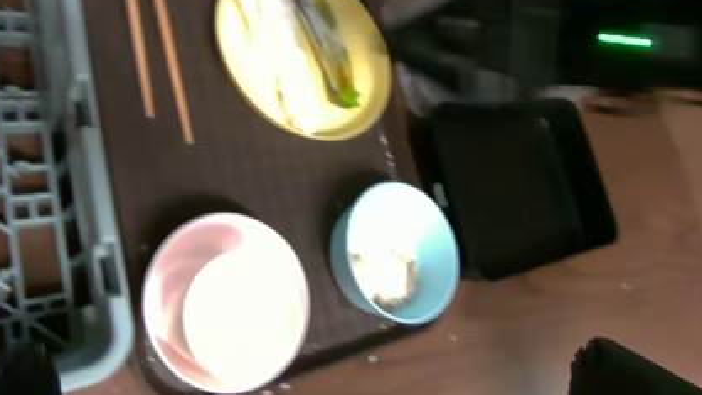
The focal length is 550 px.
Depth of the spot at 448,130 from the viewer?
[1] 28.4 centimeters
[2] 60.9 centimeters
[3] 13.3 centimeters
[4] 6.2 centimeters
[2] 60.9 centimeters

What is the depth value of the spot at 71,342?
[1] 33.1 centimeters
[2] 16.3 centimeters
[1] 33.1 centimeters

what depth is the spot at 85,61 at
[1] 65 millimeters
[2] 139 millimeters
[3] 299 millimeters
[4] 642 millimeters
[3] 299 millimeters

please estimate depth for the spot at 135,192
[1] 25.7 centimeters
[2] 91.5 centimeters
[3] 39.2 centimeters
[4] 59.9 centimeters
[3] 39.2 centimeters

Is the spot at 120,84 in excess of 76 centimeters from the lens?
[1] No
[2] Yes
[1] No

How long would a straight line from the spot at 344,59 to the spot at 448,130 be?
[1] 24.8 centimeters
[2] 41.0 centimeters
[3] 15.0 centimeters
[3] 15.0 centimeters

